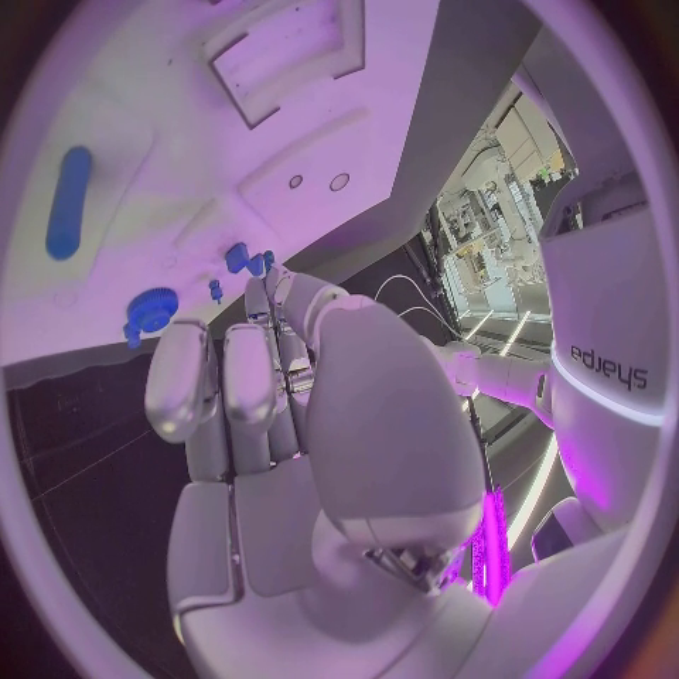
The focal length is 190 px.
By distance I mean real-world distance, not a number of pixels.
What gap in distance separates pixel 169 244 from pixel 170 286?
0.199 ft

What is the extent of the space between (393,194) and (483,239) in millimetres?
3403

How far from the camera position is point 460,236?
304.2 cm

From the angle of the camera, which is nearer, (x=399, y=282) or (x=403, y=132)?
(x=403, y=132)

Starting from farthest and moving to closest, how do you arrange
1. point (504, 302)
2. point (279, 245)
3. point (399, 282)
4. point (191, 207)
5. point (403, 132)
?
1. point (504, 302)
2. point (399, 282)
3. point (279, 245)
4. point (403, 132)
5. point (191, 207)

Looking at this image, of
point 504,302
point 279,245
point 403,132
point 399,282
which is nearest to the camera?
point 403,132

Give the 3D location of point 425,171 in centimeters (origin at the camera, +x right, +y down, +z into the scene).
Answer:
(14.1, -20.5, 23.0)

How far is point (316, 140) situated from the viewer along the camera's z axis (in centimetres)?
11.3

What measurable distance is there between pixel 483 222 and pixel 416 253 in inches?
129.28

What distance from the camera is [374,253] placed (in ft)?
1.823

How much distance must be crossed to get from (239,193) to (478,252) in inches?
148.61

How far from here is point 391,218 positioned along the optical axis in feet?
1.146

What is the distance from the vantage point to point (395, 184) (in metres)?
0.233

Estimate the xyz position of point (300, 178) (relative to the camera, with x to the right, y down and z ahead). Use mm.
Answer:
(-28, -111, 142)

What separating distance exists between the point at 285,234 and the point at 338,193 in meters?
0.074

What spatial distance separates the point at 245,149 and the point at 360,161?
114 mm

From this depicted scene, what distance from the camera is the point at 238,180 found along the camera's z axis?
0.367 feet

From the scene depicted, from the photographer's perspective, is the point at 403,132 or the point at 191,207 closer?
the point at 191,207

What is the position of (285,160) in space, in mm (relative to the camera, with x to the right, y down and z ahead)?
(-36, -108, 117)

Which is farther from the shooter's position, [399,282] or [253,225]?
[399,282]

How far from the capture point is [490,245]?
2471 millimetres

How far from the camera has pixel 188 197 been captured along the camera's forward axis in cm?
9.7

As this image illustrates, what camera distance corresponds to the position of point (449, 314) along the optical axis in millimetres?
632
